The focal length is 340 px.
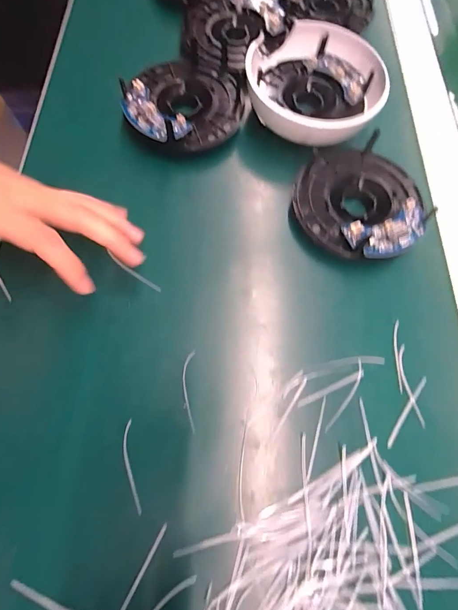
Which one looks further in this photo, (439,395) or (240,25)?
(240,25)

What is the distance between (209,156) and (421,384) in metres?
0.237

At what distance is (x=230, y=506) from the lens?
203mm

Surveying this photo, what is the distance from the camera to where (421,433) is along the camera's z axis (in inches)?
8.64

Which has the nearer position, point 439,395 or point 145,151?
point 439,395

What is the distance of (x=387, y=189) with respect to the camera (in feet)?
0.865

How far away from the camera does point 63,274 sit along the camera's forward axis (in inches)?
7.85

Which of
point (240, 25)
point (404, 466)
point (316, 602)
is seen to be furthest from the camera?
point (240, 25)

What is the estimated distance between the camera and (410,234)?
243 mm

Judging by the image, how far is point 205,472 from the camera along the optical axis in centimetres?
21.0

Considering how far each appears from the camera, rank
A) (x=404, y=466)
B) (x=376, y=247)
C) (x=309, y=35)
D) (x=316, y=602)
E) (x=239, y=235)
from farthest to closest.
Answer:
(x=309, y=35) > (x=239, y=235) > (x=376, y=247) > (x=404, y=466) > (x=316, y=602)

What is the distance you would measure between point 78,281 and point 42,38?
882mm

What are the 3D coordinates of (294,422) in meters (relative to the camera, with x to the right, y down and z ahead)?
(0.042, 0.075, 0.219)

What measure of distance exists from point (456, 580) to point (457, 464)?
0.061m

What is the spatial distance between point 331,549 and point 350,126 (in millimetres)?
286

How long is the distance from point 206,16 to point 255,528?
43.6 centimetres

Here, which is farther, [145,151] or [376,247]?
[145,151]

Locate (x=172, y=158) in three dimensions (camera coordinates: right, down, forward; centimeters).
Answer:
(-4.7, -12.4, 27.9)

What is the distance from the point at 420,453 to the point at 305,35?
351 mm

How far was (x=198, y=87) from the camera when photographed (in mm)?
292

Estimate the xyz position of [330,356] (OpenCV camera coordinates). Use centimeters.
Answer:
(7.1, 3.5, 23.5)

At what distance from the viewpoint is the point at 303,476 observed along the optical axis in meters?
0.210

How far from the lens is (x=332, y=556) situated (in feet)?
0.642
